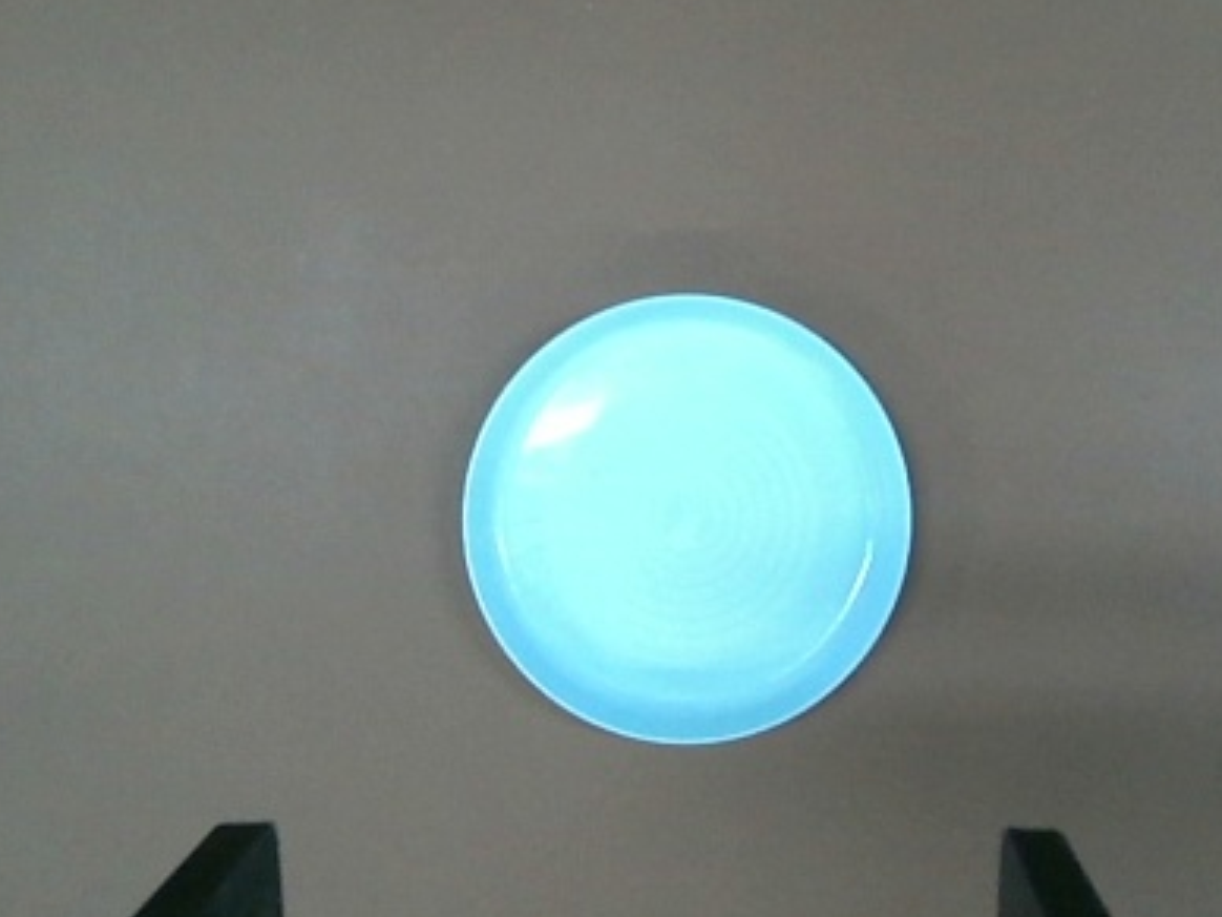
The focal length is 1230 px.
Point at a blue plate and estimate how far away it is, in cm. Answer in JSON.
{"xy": [688, 477], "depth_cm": 51.9}
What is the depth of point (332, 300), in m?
0.523
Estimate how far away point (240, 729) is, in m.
0.517
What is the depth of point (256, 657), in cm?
51.8
